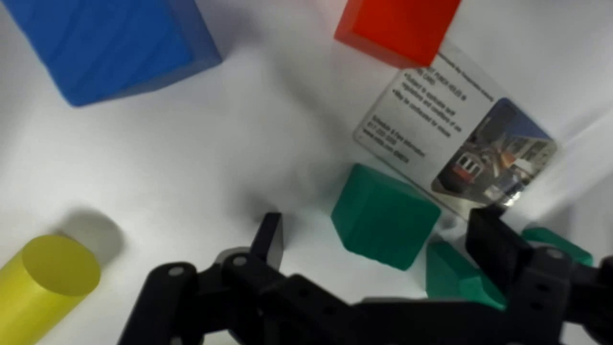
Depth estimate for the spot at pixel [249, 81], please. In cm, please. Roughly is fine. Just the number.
14
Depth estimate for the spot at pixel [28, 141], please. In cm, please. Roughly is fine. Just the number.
13
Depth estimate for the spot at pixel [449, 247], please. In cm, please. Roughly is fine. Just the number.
17
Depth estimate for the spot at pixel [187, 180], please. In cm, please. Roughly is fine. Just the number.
15
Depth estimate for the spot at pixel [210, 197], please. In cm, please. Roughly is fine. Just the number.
15
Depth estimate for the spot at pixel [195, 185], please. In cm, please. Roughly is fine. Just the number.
15
